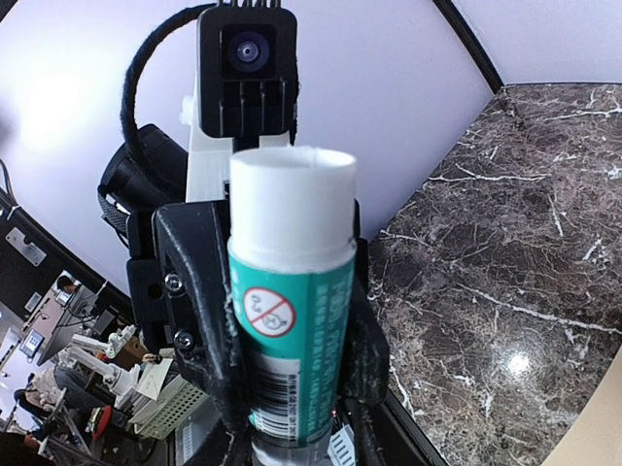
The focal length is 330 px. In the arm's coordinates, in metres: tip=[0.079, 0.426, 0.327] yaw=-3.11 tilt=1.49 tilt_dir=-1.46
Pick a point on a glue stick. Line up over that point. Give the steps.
Glue stick: pixel (293, 245)
Going straight down, the gripper lands: below the image
Error right in the image ≈ 0.042 m
Error up in the image ≈ -0.008 m, ignoring height (the point only appears above the landing spot because of the viewpoint)
Image right, in the arm's axes = (cos(yaw), sin(yaw)) = (cos(-3.11), sin(-3.11)) = (-1.000, -0.032)
Image up, in the arm's axes = (-sin(yaw), cos(yaw)) = (0.032, -1.000)
Move = error right × image right + error up × image up = 0.042 × (-1.000, -0.032) + (-0.008) × (0.032, -1.000) = (-0.042, 0.007) m
New position = tip + move = (0.079, 0.426) + (-0.042, 0.007) = (0.037, 0.433) m
Length of the move = √((-0.042)² + 0.007²) = 0.043 m
Lined up before moving (within 0.02 m)? 0.043 ≥ 0.02, so no
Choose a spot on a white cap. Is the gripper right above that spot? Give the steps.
White cap: pixel (293, 193)
Going straight down, the gripper lands: below the image
Error right in the image ≈ 0.047 m
Error up in the image ≈ -0.005 m, ignoring height (the point only appears above the landing spot because of the viewpoint)
Image right, in the arm's axes = (cos(yaw), sin(yaw)) = (cos(-3.11), sin(-3.11)) = (-1.000, -0.032)
Image up, in the arm's axes = (-sin(yaw), cos(yaw)) = (0.032, -1.000)
Move = error right × image right + error up × image up = 0.047 × (-1.000, -0.032) + (-0.005) × (0.032, -1.000) = (-0.047, 0.003) m
New position = tip + move = (0.079, 0.426) + (-0.047, 0.003) = (0.032, 0.429) m
Length of the move = √((-0.047)² + 0.003²) = 0.047 m
Lined up (within 0.02 m)? 0.047 ≥ 0.02, so no
